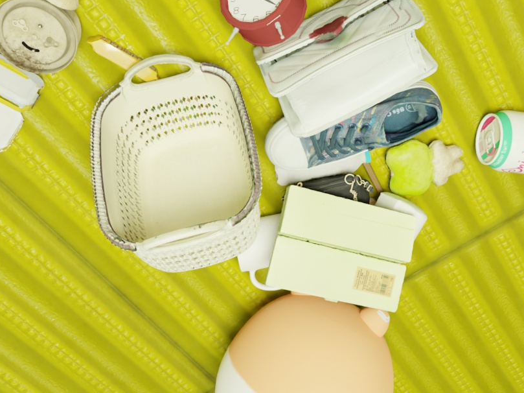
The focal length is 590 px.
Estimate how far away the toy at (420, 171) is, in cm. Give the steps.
Opposite edges: (387, 166), (464, 166)
True size ≈ 11.3 cm
Size in pixels = 464 − 387 = 77 px
Distance = focal length × true size ÷ size in pixels = 590 × 11.3 ÷ 77 = 86.6 cm
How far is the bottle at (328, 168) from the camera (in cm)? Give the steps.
Opposite edges: (276, 176), (370, 160)
True size ≈ 13.5 cm
Size in pixels = √((370 − 276)² + (176 − 160)²) = 95 px
Distance = focal length × true size ÷ size in pixels = 590 × 13.5 ÷ 95 = 83.8 cm
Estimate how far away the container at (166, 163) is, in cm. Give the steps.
Opposite edges: (175, 54), (175, 272)
True size ≈ 25.9 cm
Size in pixels = 272 − 54 = 218 px
Distance = focal length × true size ÷ size in pixels = 590 × 25.9 ÷ 218 = 70.1 cm
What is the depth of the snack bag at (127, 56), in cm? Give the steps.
Opposite edges: (88, 37), (157, 79)
True size ≈ 10.0 cm
Size in pixels = √((157 − 88)² + (79 − 37)²) = 81 px
Distance = focal length × true size ÷ size in pixels = 590 × 10.0 ÷ 81 = 72.8 cm
